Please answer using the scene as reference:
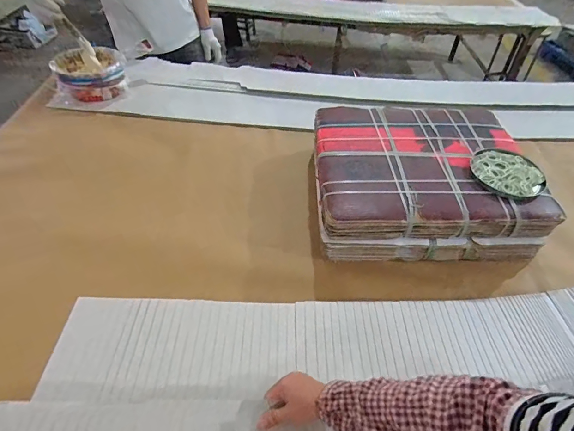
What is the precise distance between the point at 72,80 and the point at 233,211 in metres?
0.734

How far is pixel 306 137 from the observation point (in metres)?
1.196

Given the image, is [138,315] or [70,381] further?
[138,315]

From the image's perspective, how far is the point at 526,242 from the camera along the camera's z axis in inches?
30.17

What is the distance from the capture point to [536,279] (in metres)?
0.780

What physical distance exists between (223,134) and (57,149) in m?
0.467

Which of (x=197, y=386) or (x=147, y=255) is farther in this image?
(x=147, y=255)

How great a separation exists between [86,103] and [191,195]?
63.2 centimetres

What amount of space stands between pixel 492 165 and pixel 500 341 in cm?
39.8

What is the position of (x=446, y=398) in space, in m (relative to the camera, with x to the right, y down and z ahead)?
(0.184, 0.211, 0.398)

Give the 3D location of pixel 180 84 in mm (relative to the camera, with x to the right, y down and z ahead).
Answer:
(-377, -473, 1340)

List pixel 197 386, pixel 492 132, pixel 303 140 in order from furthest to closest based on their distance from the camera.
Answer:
pixel 303 140, pixel 492 132, pixel 197 386

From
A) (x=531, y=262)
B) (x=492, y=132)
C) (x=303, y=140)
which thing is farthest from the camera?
(x=303, y=140)

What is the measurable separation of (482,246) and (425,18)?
209.3 cm

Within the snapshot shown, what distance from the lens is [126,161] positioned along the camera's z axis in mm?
1069

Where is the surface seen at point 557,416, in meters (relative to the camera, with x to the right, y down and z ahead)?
(0.217, 0.161, 0.268)

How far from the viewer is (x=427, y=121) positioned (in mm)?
965

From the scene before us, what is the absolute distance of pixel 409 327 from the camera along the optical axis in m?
0.699

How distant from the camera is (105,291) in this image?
32.48 inches

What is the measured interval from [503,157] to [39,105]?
4.487 ft

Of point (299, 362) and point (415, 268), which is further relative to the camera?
point (415, 268)

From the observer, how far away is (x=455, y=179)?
0.792 metres

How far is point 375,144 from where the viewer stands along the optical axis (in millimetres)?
884
